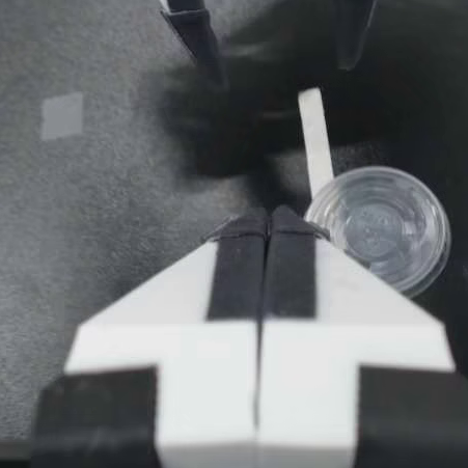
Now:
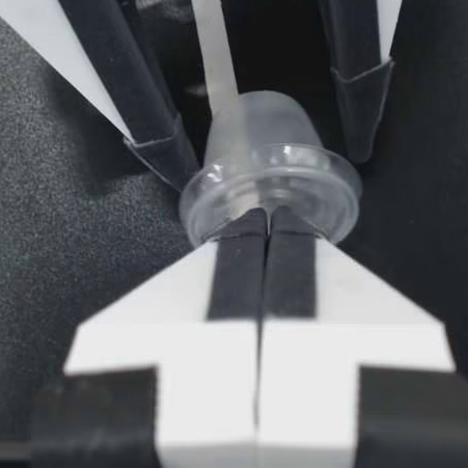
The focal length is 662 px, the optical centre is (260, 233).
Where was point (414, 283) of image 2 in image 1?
out of view
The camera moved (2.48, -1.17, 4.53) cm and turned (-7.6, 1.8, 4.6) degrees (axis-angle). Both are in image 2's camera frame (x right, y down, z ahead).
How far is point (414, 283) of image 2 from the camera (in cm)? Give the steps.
Match in image 1: out of view, so can't triangulate
Estimated depth ≈ 18.6 cm
